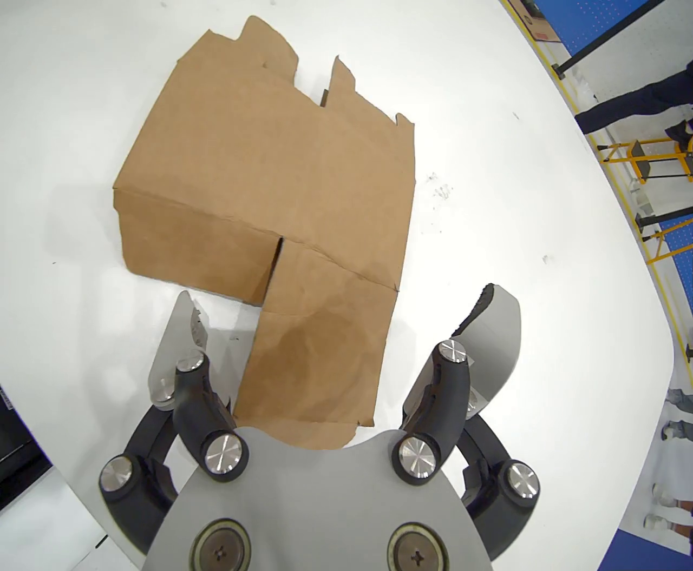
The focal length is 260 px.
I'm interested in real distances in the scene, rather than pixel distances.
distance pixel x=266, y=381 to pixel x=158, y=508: 6.7 cm.
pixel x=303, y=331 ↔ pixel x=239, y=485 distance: 8.3 cm.
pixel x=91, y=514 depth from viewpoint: 10.6 cm.
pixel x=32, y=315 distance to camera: 10.9 cm.
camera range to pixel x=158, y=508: 6.4 cm.
